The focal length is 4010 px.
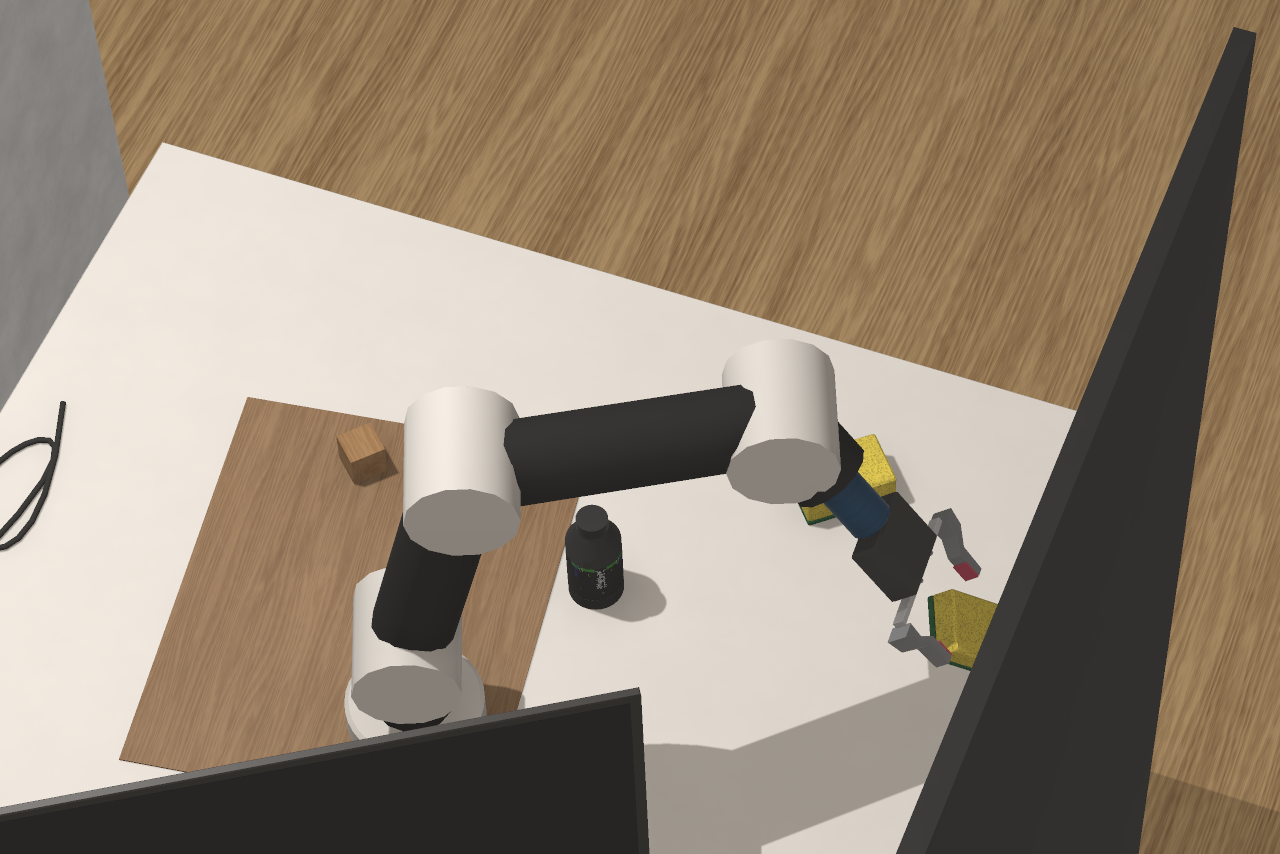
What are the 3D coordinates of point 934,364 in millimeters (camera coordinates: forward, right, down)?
(4988, 367, -78)

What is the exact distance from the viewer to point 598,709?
123.07 inches

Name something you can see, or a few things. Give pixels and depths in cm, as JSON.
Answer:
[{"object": "block", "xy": [362, 453], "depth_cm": 381.1}]

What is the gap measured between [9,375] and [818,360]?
99.6 cm

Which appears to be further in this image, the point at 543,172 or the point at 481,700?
the point at 543,172

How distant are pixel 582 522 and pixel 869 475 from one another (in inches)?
11.69

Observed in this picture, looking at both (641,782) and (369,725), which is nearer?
(641,782)

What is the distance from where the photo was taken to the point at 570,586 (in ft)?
12.262

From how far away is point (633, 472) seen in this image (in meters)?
3.380

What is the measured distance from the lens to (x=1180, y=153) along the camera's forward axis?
517.7cm

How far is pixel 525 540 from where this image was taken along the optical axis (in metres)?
3.790

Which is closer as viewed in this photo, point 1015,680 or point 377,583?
point 1015,680

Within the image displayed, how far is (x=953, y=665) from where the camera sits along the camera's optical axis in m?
3.560

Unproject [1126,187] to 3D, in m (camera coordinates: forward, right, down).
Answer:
(5.146, 0.625, -0.308)

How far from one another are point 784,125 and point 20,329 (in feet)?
4.795

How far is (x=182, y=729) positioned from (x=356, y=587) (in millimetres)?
230

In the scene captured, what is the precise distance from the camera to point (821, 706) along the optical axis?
12.053 feet

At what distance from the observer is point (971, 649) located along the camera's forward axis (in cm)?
353.9
